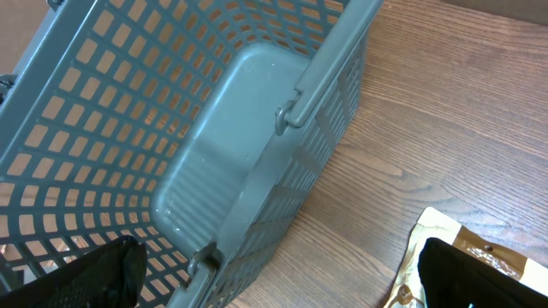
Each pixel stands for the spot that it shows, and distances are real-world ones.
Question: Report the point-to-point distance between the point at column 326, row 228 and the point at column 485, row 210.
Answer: 0.198 m

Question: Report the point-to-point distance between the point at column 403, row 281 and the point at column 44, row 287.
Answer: 0.378 m

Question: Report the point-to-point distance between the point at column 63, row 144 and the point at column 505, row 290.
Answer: 0.404 m

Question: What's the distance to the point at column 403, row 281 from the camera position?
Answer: 0.345 m

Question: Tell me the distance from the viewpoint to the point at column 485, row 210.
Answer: 0.341 m

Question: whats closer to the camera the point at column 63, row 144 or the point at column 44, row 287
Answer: The point at column 44, row 287

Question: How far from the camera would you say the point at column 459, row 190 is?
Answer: 0.354 m

